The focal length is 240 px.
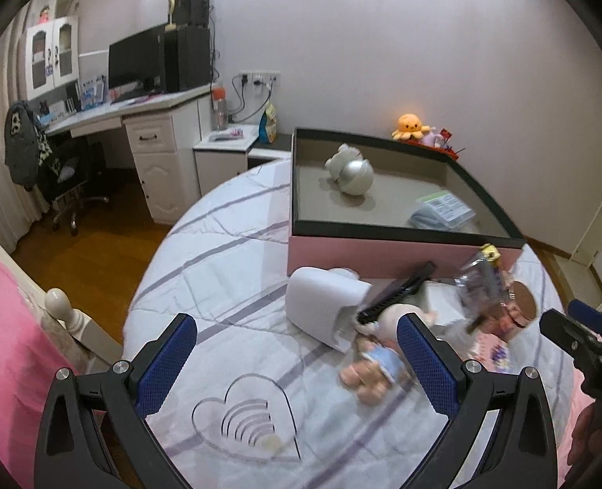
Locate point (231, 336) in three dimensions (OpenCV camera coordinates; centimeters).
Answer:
(-4.9, 6.6, 16.0)

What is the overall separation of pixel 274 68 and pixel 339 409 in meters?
1.476

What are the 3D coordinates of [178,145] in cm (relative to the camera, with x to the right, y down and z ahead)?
(-57.0, -46.7, 96.3)

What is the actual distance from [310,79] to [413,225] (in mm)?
1243

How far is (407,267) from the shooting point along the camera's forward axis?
20.6 cm

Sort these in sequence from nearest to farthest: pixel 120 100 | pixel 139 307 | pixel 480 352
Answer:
pixel 480 352
pixel 139 307
pixel 120 100

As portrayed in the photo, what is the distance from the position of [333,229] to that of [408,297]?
3.83 inches

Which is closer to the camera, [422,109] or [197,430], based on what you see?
[197,430]

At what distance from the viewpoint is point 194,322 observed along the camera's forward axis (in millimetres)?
102

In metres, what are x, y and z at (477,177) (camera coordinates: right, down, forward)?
(1.249, -0.472, 1.330)

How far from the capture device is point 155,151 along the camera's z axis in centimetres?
94.6

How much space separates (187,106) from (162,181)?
1.316ft

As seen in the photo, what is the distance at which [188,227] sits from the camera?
0.241m

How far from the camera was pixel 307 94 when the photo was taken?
119.3 centimetres

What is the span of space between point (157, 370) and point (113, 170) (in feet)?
7.983

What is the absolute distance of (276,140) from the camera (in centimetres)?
128.2

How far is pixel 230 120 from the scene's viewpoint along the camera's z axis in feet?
4.338

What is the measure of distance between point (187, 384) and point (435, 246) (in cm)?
22.2

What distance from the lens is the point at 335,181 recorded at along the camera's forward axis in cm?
32.9

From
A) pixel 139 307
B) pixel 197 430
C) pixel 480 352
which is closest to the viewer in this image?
pixel 197 430

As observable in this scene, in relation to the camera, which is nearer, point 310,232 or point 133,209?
point 310,232

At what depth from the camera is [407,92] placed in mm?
1086

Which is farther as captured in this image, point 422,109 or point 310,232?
point 422,109
